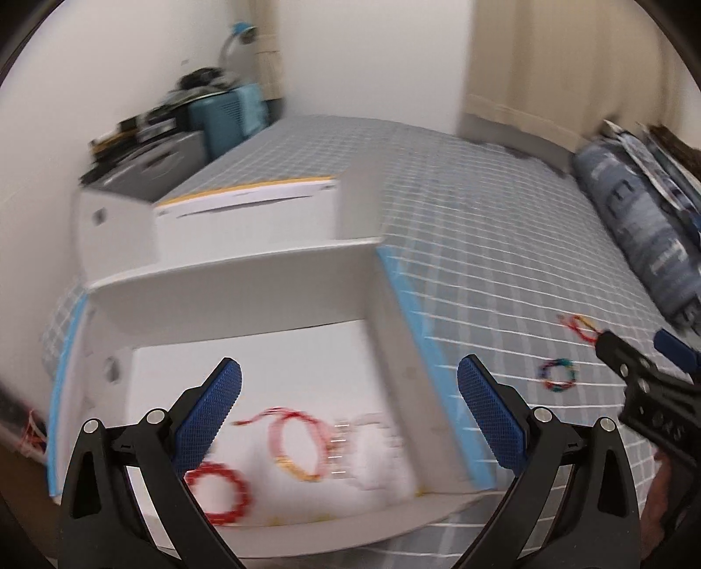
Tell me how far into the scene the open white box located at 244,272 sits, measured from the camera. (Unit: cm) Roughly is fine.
24 cm
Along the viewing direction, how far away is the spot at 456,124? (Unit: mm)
970 mm
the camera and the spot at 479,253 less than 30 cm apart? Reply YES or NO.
NO
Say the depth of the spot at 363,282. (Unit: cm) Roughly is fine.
29 cm
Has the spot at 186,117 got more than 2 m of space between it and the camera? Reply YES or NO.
NO
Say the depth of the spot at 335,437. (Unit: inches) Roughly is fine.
9 in
